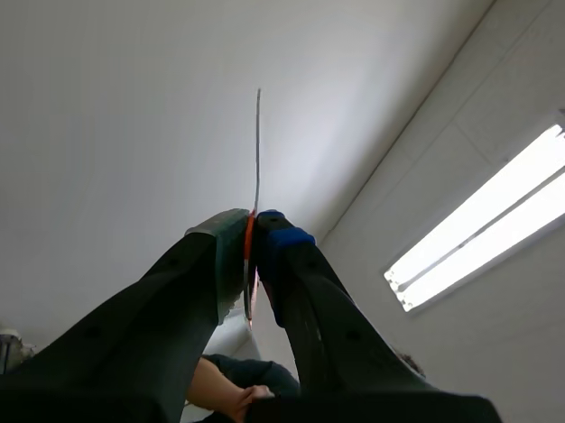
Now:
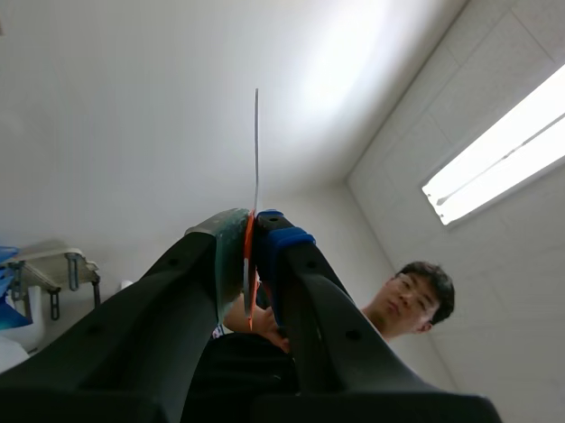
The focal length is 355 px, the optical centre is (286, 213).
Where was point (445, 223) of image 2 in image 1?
[406, 310]
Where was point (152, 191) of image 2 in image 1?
[110, 269]
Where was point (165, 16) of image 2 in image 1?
[142, 105]
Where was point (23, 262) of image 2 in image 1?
out of view
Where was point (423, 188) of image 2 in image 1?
[385, 274]
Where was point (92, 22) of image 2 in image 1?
[69, 106]
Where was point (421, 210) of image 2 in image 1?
[383, 296]
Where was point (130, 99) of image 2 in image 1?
[97, 177]
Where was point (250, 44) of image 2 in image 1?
[221, 134]
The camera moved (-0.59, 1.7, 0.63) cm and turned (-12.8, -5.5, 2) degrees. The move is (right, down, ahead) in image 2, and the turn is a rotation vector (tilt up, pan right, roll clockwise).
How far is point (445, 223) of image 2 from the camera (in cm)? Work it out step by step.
In image 1: (406, 310)
Lens distortion: small
Without the rotation = (406, 310) rotated by (12.8, 5.5, -2) degrees = (443, 226)
Parallax in y = 226 - 223 = 3 px, too small to triangulate
Depth ~ 191.2 cm
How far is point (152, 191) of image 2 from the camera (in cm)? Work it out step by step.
In image 1: (110, 269)
Lens distortion: small
Without the rotation = (110, 269) rotated by (12.8, 5.5, -2) degrees = (153, 194)
Parallax in y = 194 - 191 = 3 px, too small to triangulate
Depth ~ 177.7 cm
